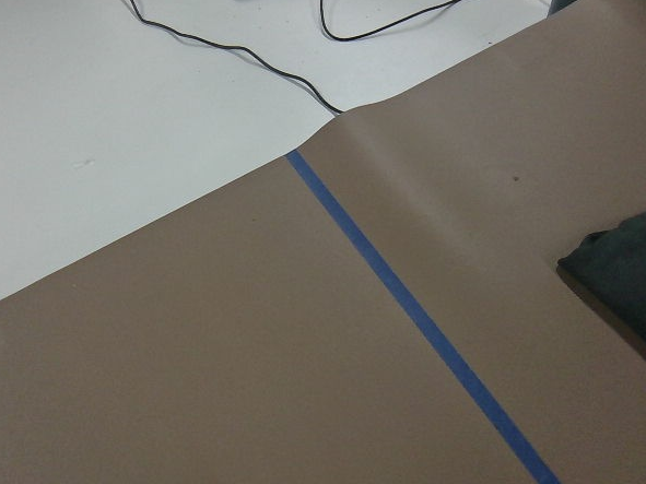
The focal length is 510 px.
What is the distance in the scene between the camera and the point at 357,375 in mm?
301

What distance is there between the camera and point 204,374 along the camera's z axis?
0.31 m

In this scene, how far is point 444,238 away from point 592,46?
0.758ft

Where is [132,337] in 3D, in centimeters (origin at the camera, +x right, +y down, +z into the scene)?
(-12.1, 6.1, 32.5)

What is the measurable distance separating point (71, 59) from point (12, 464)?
1.674 ft

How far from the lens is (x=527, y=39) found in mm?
433

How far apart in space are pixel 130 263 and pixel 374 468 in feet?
0.68

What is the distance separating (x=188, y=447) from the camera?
289 mm

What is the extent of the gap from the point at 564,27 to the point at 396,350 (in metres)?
0.33

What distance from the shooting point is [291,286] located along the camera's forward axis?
33.4cm

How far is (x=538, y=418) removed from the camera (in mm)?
281

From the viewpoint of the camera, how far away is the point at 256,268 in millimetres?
343

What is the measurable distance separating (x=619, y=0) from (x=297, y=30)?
348mm

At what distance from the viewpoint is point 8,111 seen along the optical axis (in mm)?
589

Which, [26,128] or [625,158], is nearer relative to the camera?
[625,158]

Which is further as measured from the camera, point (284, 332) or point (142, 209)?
point (142, 209)

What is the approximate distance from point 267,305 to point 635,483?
8.88 inches

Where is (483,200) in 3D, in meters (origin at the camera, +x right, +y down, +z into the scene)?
(0.113, -0.029, 0.357)

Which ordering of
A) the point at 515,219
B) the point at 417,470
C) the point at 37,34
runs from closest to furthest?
the point at 417,470 < the point at 515,219 < the point at 37,34

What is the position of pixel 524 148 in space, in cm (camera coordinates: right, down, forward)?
(14.9, -7.0, 37.7)

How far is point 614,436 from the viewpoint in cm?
27.4

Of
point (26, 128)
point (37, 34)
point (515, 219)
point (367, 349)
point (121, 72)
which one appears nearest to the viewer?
point (367, 349)

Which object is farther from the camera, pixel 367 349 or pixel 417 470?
pixel 367 349
